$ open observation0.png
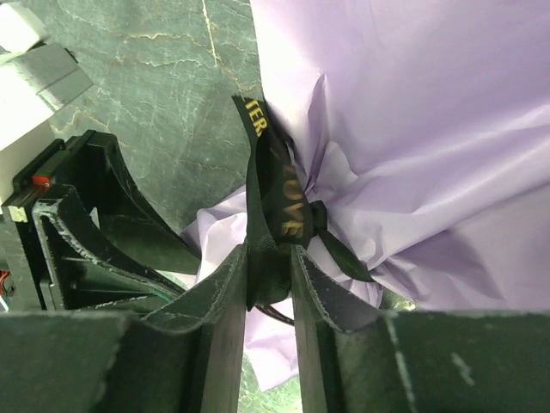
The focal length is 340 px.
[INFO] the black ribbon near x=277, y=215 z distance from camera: 6.0 inches
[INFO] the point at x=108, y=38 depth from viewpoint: 11.7 inches
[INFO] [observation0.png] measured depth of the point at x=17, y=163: 6.4 inches
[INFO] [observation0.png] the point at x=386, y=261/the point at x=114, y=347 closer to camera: The point at x=114, y=347
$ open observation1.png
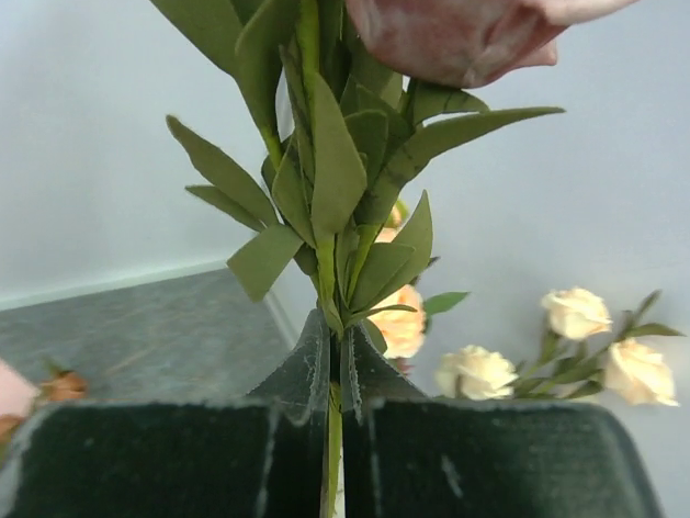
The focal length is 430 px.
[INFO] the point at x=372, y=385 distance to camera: 3.2 inches
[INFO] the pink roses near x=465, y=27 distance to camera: 3.1 inches
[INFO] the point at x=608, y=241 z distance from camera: 13.0 inches
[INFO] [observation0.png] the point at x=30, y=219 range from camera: 6.4 inches
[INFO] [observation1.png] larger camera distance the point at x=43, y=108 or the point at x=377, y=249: The point at x=43, y=108
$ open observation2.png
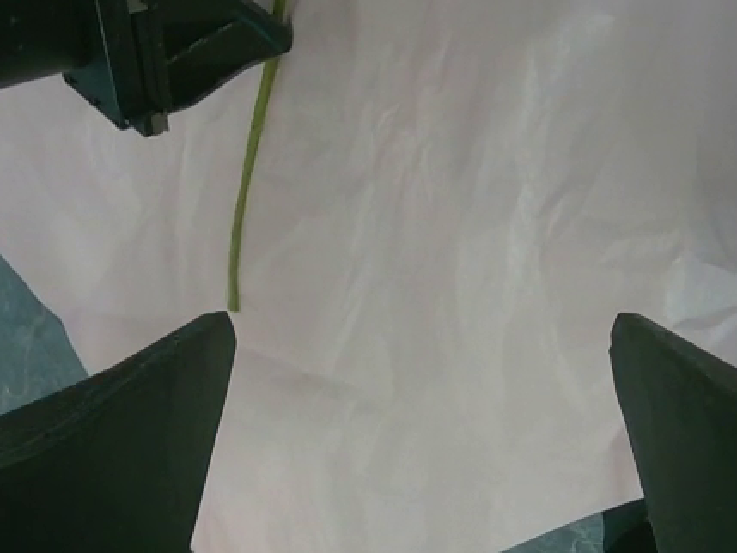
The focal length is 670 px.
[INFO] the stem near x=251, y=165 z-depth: 14.4 inches
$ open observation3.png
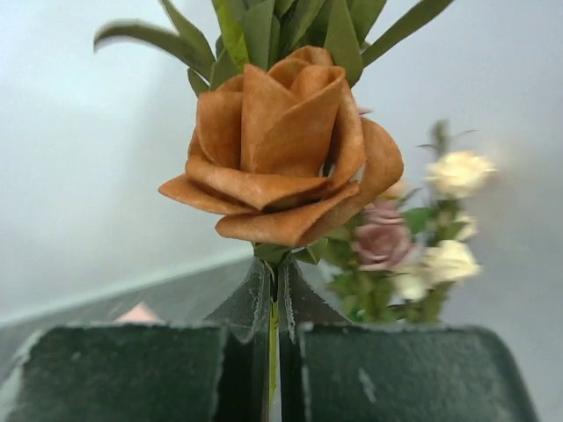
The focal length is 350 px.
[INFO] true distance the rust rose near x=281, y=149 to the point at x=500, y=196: 12.9 inches
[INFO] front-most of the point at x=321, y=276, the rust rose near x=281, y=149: The rust rose near x=281, y=149
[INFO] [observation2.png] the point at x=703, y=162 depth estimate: 8.1 inches
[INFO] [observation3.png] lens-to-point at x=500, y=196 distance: 13.3 inches
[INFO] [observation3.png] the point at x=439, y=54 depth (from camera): 14.6 inches
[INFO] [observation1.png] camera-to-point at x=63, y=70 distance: 20.6 inches
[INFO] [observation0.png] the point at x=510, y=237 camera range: 5.5 inches
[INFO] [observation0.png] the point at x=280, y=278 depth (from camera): 5.8 inches
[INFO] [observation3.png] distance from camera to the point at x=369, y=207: 12.1 inches
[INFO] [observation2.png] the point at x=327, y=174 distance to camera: 13.0 inches
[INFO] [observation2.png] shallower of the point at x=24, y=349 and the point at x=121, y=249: The point at x=121, y=249
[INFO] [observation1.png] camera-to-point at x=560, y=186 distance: 13.9 inches
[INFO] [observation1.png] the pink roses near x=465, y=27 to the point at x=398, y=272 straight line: 2.6 inches
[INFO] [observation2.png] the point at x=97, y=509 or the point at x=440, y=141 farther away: The point at x=440, y=141
